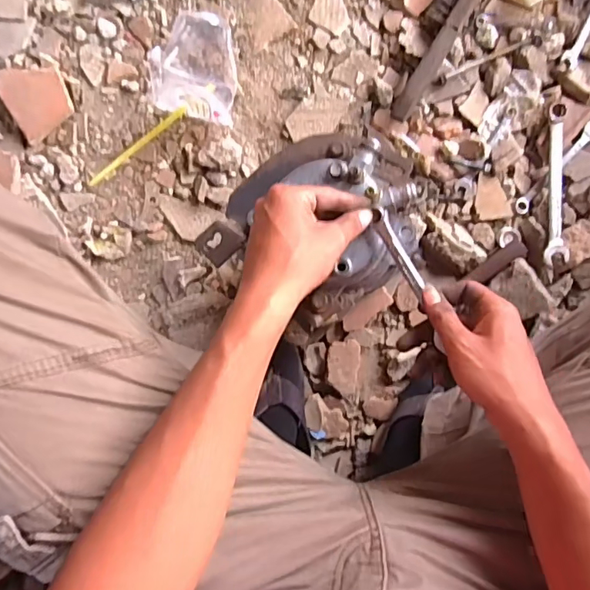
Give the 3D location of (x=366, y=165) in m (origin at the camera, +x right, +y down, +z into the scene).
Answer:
(0.066, -0.119, 0.449)

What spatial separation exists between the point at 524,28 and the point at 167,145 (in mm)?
477

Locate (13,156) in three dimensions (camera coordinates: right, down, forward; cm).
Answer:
(-33.8, -17.1, 64.9)

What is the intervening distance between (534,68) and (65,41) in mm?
580

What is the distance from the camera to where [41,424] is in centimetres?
34.1

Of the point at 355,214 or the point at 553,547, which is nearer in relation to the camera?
the point at 553,547

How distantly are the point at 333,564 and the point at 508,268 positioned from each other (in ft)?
1.33

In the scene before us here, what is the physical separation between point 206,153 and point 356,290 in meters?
0.25

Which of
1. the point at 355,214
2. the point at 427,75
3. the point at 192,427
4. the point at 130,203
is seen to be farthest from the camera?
the point at 130,203

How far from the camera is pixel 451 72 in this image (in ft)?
2.00

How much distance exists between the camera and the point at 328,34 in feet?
2.02

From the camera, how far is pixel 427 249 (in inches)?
24.75

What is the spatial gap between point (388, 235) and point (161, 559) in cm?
28.6

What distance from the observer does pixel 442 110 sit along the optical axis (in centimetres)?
61.7

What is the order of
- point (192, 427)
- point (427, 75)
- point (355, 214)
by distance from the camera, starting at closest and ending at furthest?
point (192, 427), point (355, 214), point (427, 75)

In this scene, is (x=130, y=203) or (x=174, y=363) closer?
(x=174, y=363)

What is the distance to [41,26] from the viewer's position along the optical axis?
0.63 metres

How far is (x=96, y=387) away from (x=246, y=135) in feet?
1.32

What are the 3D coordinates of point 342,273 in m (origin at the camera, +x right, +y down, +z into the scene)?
(0.045, -0.021, 0.456)

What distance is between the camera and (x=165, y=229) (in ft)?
2.17

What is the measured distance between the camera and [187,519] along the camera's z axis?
0.32 metres

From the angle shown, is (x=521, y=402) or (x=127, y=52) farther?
(x=127, y=52)

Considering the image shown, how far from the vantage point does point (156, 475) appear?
0.32 meters
